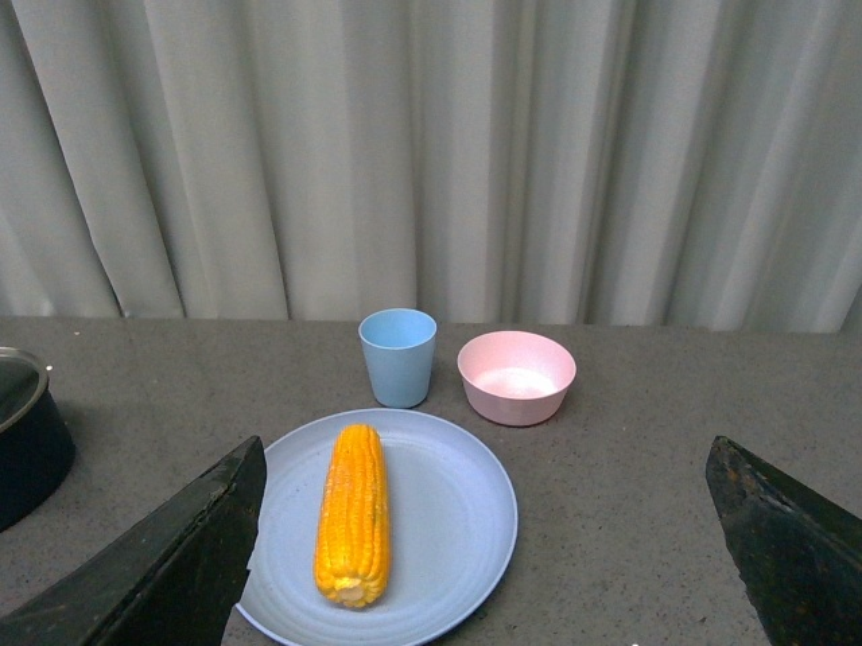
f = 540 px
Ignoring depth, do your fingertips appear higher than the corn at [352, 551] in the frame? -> Yes.
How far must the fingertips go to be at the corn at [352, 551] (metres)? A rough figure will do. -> 0.28 metres.
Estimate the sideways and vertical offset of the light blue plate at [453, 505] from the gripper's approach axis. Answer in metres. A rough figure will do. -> Right by 0.01 metres; down by 0.27 metres.
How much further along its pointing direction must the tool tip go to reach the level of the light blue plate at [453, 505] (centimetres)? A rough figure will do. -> 23 centimetres.
